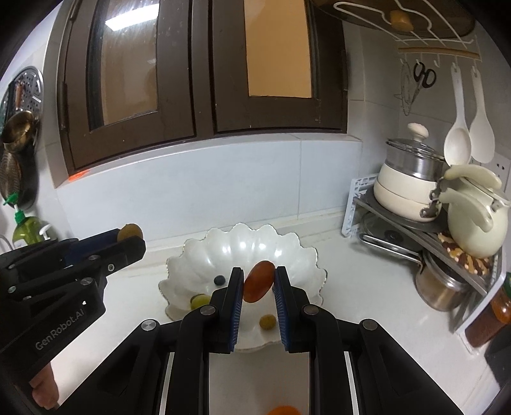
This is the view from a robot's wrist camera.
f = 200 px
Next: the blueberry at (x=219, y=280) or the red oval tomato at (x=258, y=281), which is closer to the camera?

The red oval tomato.

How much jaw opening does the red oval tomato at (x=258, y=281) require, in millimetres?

17 mm.

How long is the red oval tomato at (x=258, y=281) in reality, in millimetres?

31 mm.

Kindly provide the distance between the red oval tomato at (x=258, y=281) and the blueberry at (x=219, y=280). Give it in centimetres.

26.9 cm.

